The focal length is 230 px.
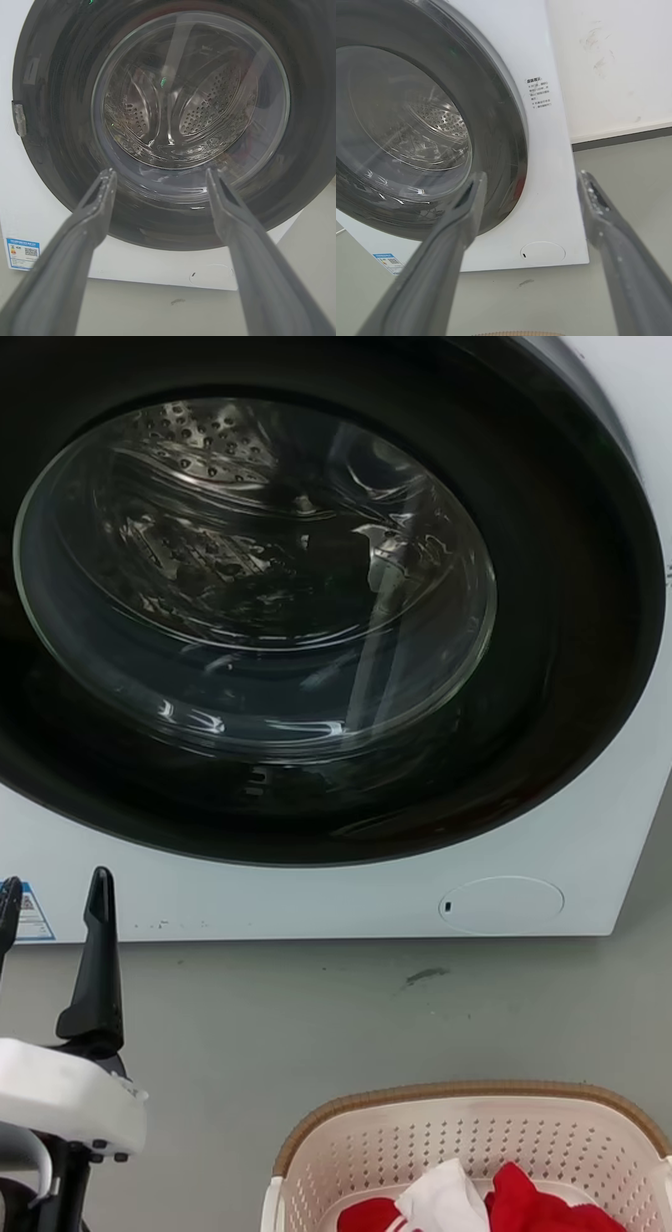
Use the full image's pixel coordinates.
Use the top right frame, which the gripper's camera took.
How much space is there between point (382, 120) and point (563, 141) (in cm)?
37.3

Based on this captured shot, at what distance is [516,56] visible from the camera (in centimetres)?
32.1

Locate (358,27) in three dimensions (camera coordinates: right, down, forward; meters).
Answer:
(-0.187, -0.182, 0.307)

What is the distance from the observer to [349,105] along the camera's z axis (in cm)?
47.2

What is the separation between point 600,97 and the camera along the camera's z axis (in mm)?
912

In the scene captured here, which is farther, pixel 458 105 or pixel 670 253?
pixel 670 253

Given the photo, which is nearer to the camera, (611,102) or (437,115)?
(437,115)

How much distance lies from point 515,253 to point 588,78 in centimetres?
71.1

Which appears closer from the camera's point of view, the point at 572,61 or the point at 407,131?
the point at 407,131

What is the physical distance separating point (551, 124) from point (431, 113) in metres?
0.238

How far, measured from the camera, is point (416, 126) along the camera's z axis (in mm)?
491

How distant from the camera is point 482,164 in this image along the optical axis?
40.3cm

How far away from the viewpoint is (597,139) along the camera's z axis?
40.37 inches

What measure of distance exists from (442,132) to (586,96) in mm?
679

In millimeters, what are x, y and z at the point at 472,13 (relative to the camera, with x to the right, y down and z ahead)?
(-42, -201, 299)

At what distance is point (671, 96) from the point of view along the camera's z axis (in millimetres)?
838

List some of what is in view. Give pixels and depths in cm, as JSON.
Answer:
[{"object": "door-side label", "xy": [537, 93], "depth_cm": 34.7}]

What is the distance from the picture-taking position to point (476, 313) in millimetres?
623
